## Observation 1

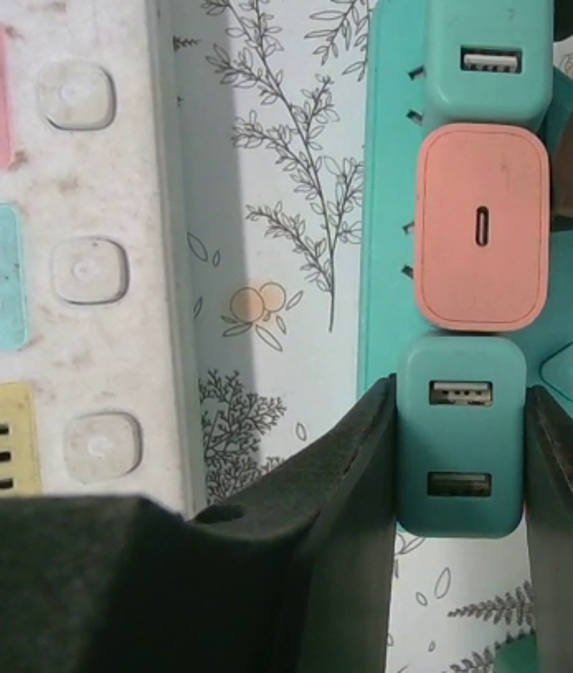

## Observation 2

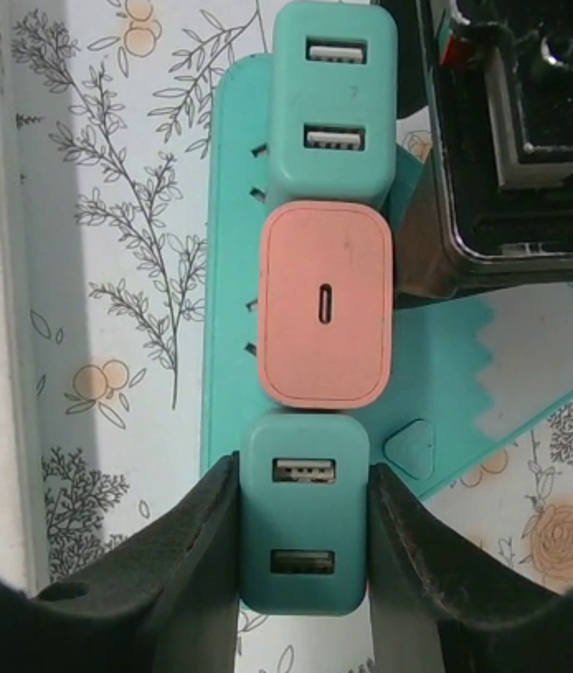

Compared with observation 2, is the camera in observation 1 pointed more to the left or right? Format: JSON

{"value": "left"}

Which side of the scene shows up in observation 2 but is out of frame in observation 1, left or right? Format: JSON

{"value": "right"}

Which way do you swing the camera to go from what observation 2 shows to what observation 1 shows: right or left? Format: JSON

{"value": "left"}

